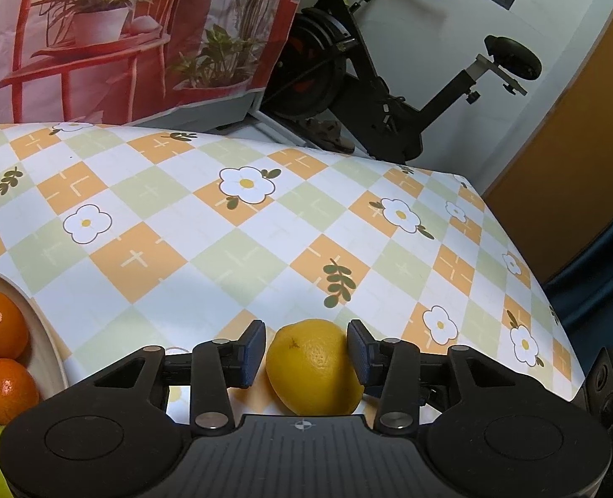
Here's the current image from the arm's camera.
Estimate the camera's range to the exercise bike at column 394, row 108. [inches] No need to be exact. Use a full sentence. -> The distance from the camera to the exercise bike at column 394, row 108 is 33 in.
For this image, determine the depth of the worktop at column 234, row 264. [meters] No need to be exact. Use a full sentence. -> The camera is separated from the worktop at column 234, row 264 by 0.22 m.
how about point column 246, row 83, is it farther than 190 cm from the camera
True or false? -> False.
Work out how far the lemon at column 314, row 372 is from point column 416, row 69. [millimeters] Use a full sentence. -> In the real scene, the lemon at column 314, row 372 and point column 416, row 69 are separated by 1274 mm, point to point.
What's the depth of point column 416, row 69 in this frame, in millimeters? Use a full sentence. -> Point column 416, row 69 has a depth from the camera of 1048 mm.
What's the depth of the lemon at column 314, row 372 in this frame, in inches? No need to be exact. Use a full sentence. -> From the viewpoint of this photo, the lemon at column 314, row 372 is 5 in away.
